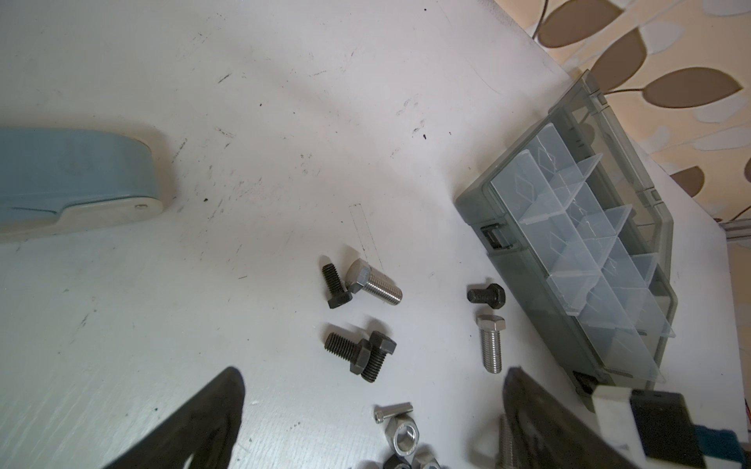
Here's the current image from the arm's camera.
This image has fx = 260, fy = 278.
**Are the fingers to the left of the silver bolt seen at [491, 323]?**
Yes.

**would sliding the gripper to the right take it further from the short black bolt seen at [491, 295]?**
No.

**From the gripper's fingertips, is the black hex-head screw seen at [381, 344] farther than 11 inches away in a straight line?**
No.

